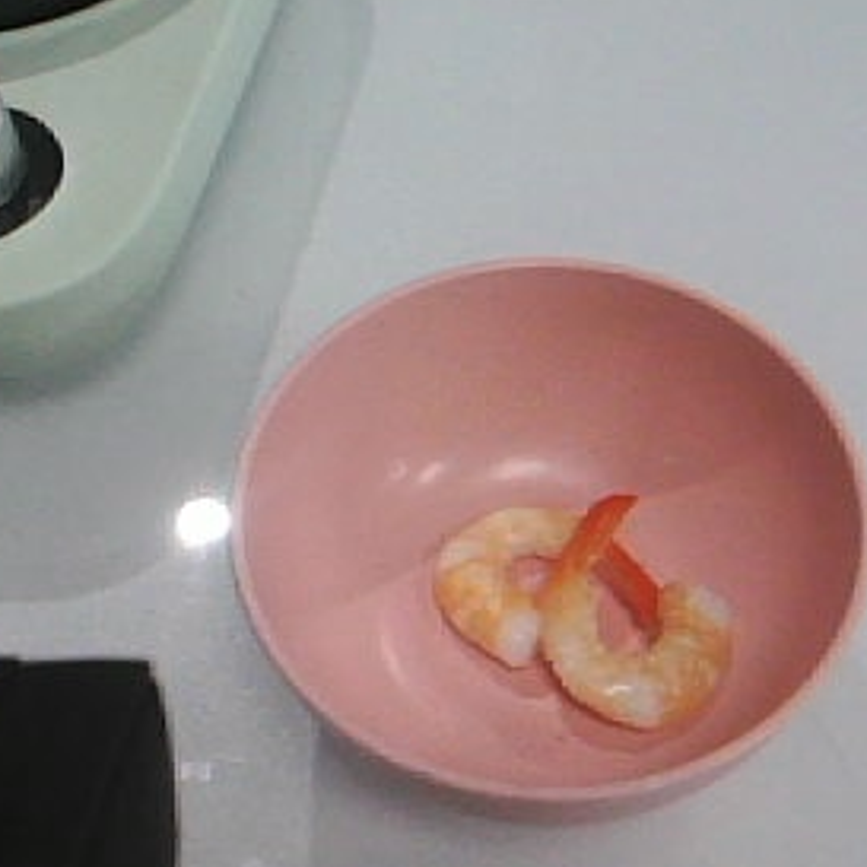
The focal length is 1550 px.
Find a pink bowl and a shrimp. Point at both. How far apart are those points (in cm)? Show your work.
Pink bowl: at (487, 389), depth ≈ 37.4 cm
Shrimp: at (493, 611), depth ≈ 35.7 cm
Offset in the image plane ≈ 5.1 cm
Depth offset = 37.4 - 35.7 = 1.7 cm
Straight-line distance = √(offset in the image plane² + depth offset²) = √(5.1² + 1.7²) = 5.4 cm
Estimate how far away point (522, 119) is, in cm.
48.2
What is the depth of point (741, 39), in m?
0.506
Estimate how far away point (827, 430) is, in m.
0.340
